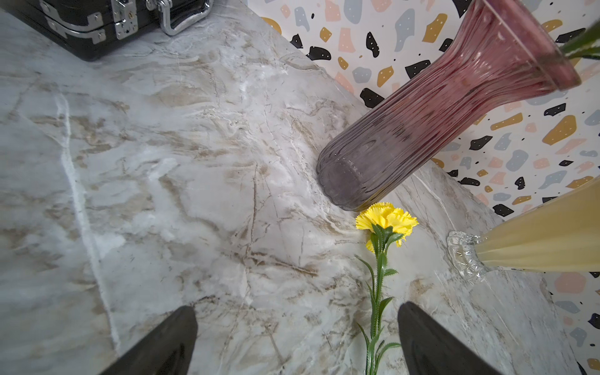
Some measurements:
Quick one: fingertip distance to the yellow wavy-rimmed vase located at (536, 240) in centimetres? Roughly is fine. Reply in plain English.
=> The yellow wavy-rimmed vase located at (536, 240) is located 37 centimetres from the end effector's fingertips.
